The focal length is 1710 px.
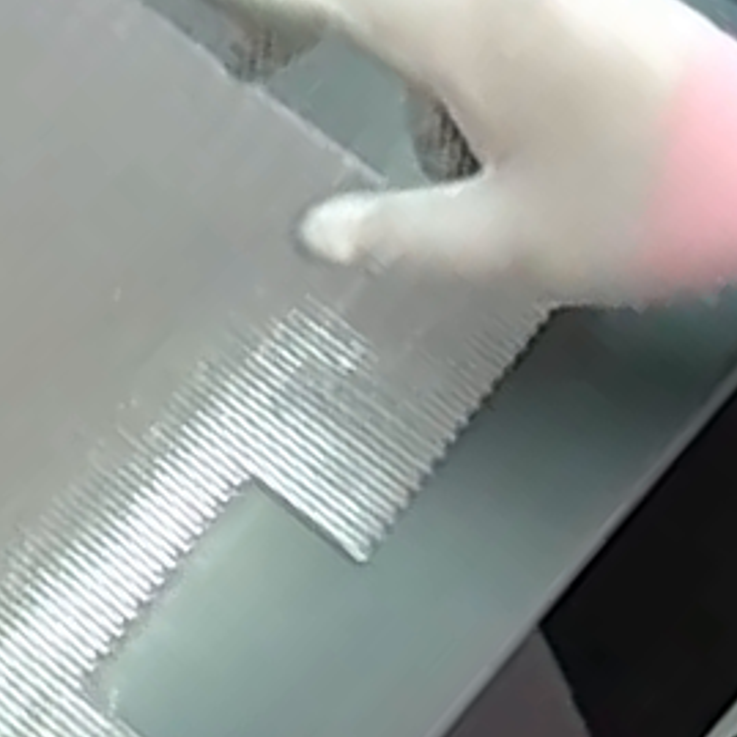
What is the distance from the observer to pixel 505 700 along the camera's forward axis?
1.193m

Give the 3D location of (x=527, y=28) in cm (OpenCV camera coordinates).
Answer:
(3.7, -7.9, 39.5)

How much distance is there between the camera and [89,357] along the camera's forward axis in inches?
17.30

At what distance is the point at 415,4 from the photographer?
40.1 centimetres

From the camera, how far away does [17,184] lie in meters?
0.437

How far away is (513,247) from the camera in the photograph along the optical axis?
0.407 meters

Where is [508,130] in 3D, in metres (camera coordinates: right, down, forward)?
(0.033, -0.056, 0.400)

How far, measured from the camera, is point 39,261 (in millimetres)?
438

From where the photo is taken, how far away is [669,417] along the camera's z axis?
1.718 ft

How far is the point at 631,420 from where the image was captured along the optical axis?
52.5 cm

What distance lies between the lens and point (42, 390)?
437 mm

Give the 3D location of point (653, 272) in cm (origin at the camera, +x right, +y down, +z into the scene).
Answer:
(6.8, -2.3, 40.5)
